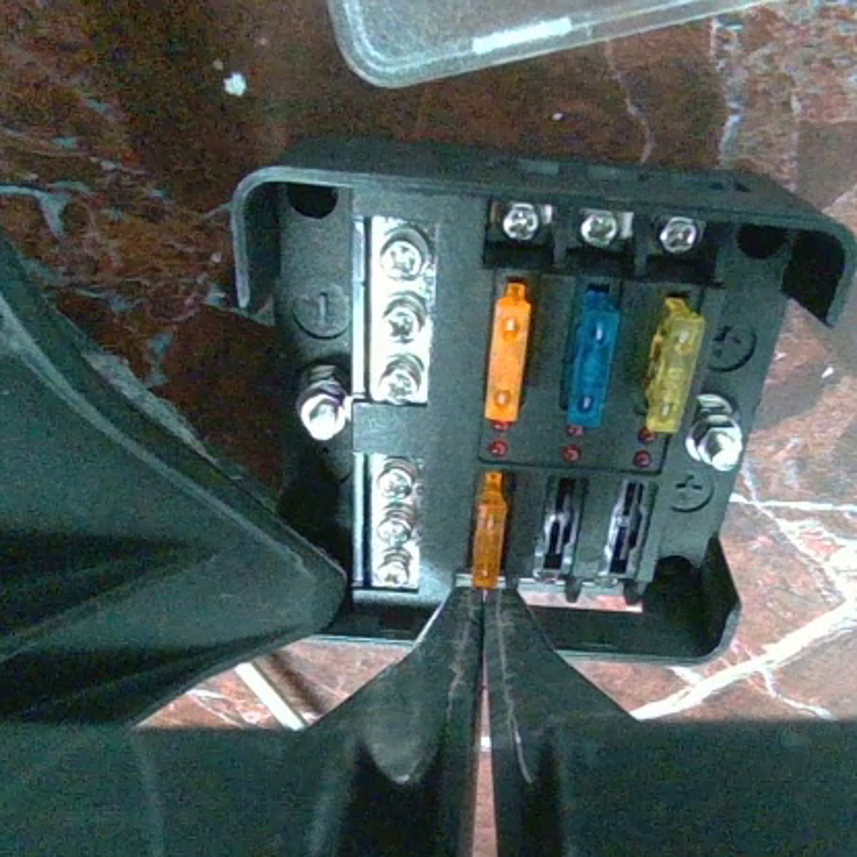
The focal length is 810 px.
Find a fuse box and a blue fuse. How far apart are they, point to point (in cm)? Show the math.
Fuse box: pixel (529, 341), depth: about 12.7 cm
Blue fuse: pixel (597, 321), depth: about 11.8 cm
Gap in the image plane: about 1.0 cm
Depth gap = 12.7 - 11.8 = 0.9 cm
Distance = sqrt(gap in the image plane^2 + depth gap^2) = sqrt(1.0^2 + 0.9^2) = 1.3 cm
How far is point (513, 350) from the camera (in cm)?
12.0
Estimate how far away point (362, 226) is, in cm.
11.7
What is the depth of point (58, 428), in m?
0.094
